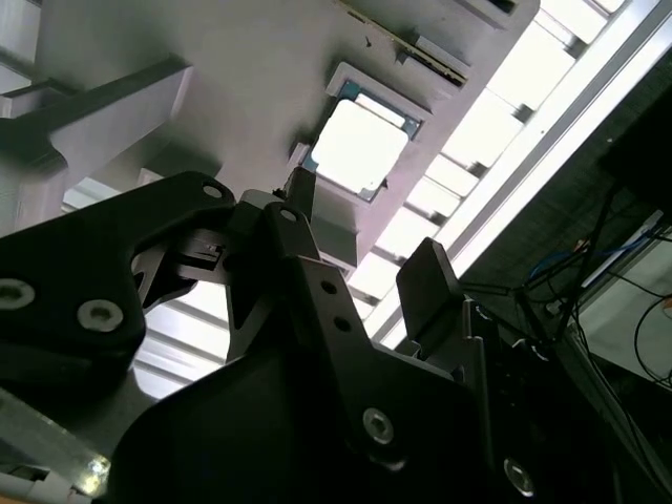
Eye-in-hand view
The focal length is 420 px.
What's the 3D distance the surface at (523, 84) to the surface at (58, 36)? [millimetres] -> Close to 250 millimetres.
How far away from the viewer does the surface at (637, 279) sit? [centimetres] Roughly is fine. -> That's 113 centimetres.
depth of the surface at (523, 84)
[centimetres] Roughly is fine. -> Roughly 23 centimetres from the viewpoint.
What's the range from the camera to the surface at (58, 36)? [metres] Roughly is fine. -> It's about 0.22 metres away.
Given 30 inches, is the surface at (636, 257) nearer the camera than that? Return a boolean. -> False
